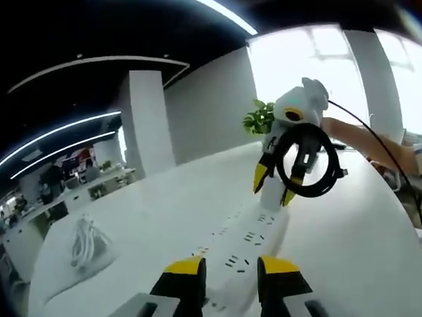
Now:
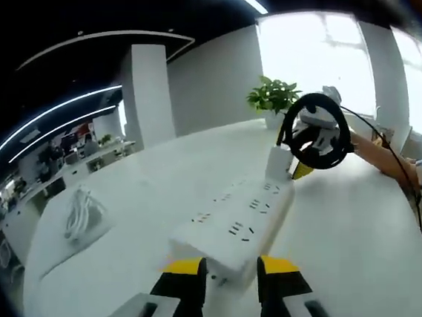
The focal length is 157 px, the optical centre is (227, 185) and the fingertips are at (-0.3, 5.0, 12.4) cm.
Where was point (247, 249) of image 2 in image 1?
[243, 278]
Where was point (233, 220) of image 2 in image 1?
[229, 253]
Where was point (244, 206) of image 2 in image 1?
[240, 238]
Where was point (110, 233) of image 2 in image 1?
[115, 264]
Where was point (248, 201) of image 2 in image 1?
[243, 234]
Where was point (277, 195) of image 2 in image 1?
[271, 226]
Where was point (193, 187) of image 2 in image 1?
[193, 219]
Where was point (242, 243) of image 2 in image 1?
[238, 274]
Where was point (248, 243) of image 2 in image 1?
[244, 274]
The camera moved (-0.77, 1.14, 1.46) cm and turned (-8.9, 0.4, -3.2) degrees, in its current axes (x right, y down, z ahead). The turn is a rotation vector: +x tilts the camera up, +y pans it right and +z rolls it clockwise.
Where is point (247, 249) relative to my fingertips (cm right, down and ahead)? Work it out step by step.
Same point in image 1: (243, 278)
Lens distortion: large, but it mostly cancels out here
Without the rotation = (243, 278) rotated by (8.9, -0.4, 3.2) degrees = (237, 248)
Parallax in x = 237 − 247 = -10 px
Pixels from centre = 237 − 227 = 10 px
Depth = (focal length × move right − pixels from centre × move ahead) / parallax = (157 × (-0.77) − 10 × 1.46) / (-10) = (-120.89 − 14.6) / (-10) = -135.49 / (-10) = 13.5 cm
Right of the camera ≈ 1.8 cm
Down from the camera ≈ 5.8 cm
Offset = (right, down, depth) − fingertips = (1.8, 5.8, 13.5) − (-0.3, 5.0, 12.4) = (2.1, 0.8, 1.1) cm
Would closing now pinch that exact spot? maybe
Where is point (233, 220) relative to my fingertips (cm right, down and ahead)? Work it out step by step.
Same point in image 1: (229, 253)
Lens distortion: small
Without the rotation = (229, 253) rotated by (8.9, -0.4, 3.2) degrees = (225, 226)
Parallax in x = 225 − 233 = -8 px, too small to triangulate
Estimated depth ≈ 16.0 cm
Right of the camera = (x − centre x) × depth / focal length = (233 − 227) × 16.0 / 157 = 0.6 cm
Down from the camera = (y − centre y) × depth / focal length = (220 − 185) × 16.0 / 157 = 3.6 cm
Offset = (right, down, depth) − fingertips = (0.6, 3.6, 16.0) − (-0.3, 5.0, 12.4) = (0.9, -1.4, 3.6) cm
Would closing now pinch that exact spot? no
